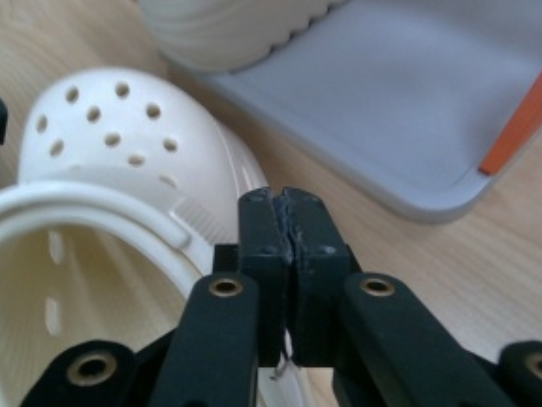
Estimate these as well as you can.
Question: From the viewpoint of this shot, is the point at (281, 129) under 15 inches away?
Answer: yes

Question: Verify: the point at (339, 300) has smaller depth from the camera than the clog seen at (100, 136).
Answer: yes

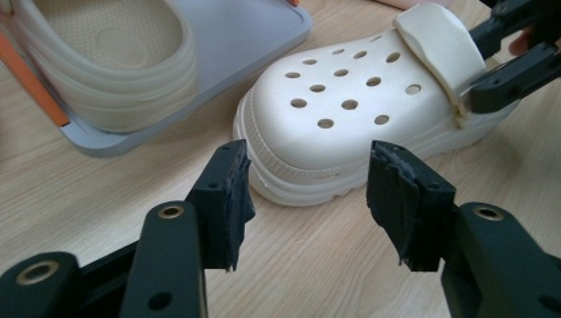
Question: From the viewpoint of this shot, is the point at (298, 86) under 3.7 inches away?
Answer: no

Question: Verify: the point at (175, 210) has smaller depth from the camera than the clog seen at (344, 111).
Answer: yes

